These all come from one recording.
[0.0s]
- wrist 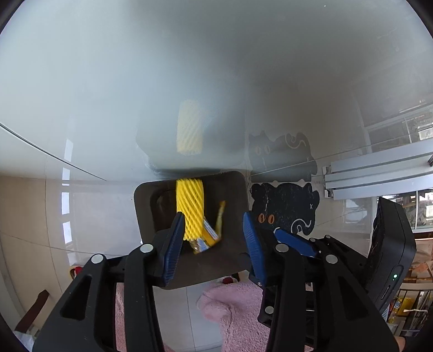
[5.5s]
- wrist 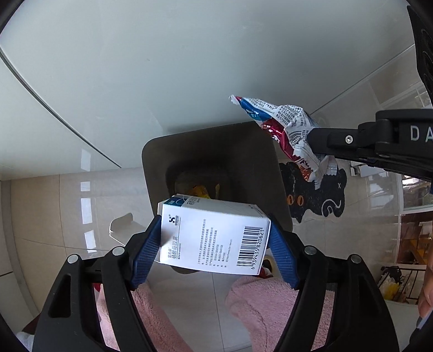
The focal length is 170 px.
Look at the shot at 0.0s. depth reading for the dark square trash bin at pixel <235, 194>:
308mm
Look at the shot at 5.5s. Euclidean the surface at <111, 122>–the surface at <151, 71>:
118mm
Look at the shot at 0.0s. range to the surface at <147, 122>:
107mm
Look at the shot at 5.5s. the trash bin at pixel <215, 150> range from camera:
344mm
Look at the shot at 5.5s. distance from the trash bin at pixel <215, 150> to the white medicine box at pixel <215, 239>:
264mm
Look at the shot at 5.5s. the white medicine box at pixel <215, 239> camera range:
96mm
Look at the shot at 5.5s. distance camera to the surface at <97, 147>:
275mm
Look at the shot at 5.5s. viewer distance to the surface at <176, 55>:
113mm
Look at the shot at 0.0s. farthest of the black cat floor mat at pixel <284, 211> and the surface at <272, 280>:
the black cat floor mat at pixel <284, 211>
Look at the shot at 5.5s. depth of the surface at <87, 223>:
477mm
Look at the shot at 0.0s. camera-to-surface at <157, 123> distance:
111mm
